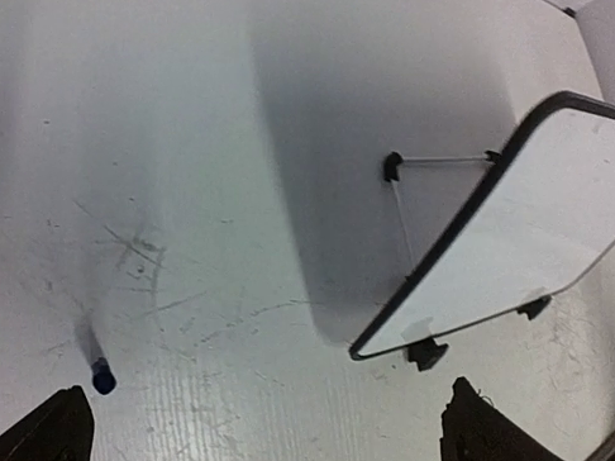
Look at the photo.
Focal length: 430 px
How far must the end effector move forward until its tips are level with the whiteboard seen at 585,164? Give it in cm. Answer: Something like 10.4 cm.
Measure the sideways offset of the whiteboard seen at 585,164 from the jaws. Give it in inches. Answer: About 6.2 in to the right.
